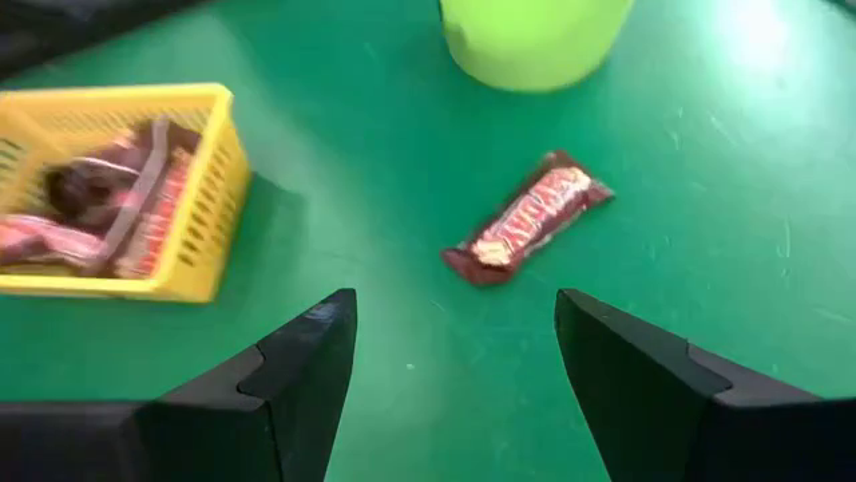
If I widen the canvas only on the side opposite where the dark brown candy bar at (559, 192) lies relative to the gripper, do I extend the left or right edge?
Answer: Left
Say someone nudges the dark brown candy bar straight toward the middle of the picture. Would it slide left or right?
Answer: Left
